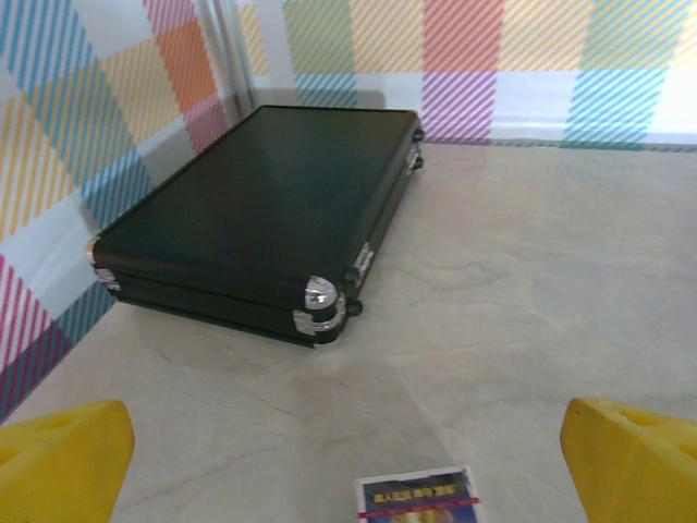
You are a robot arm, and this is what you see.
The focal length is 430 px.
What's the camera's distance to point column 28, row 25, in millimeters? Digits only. 336
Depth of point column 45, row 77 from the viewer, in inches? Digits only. 13.9
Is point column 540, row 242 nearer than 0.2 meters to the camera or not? no
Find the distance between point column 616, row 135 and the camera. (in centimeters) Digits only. 50.4
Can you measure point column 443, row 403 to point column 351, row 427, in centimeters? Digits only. 6.0
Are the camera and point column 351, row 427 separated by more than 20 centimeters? yes
